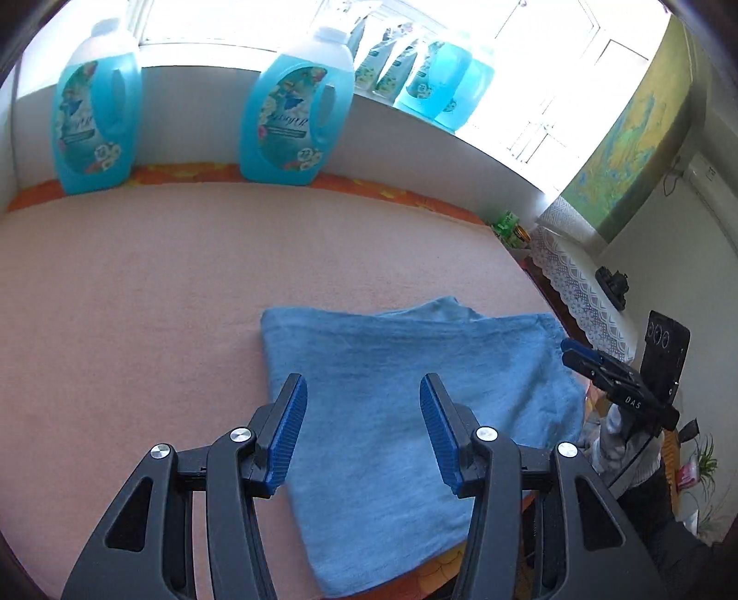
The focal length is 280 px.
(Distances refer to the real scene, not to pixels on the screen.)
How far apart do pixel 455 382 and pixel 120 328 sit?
35.1 centimetres

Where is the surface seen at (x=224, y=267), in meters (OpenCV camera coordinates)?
(-0.153, -0.046, 0.286)

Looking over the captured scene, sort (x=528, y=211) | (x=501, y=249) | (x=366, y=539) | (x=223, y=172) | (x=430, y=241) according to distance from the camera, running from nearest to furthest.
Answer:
(x=366, y=539) < (x=223, y=172) < (x=430, y=241) < (x=501, y=249) < (x=528, y=211)

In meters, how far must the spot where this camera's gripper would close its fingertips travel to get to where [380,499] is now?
0.132

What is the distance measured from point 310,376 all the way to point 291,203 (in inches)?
11.88

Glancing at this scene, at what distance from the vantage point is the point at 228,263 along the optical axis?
0.292m

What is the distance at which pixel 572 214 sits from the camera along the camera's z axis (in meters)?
1.019

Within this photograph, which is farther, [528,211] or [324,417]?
[528,211]

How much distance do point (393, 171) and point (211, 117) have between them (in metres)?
0.450

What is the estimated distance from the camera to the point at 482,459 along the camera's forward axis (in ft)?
0.227

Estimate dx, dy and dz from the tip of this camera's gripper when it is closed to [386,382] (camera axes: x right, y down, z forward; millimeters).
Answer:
(23, 36, 137)

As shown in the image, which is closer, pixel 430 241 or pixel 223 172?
pixel 223 172

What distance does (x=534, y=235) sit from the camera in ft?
3.668

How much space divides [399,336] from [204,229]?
27.1 cm

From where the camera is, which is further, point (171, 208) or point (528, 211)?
point (528, 211)

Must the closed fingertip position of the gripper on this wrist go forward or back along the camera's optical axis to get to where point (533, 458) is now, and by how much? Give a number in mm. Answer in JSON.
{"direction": "back", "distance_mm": 64}

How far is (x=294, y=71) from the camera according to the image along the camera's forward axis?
0.335 metres

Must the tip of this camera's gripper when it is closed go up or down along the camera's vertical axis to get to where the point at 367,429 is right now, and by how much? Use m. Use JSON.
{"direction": "down", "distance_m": 0.069}

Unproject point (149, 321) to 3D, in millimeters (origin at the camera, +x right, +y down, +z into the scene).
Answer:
(-196, 12, 208)

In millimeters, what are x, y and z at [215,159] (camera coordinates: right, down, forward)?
(-293, -296, 454)

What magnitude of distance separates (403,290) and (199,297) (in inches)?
10.34

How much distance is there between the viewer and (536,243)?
3.641 feet

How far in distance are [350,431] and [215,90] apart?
57.6cm

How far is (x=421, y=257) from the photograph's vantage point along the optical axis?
48.4cm

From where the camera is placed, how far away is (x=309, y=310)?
27.3 centimetres

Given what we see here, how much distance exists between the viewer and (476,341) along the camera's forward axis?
0.356 meters

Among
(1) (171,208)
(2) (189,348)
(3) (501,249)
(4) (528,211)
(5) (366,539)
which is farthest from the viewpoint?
(4) (528,211)
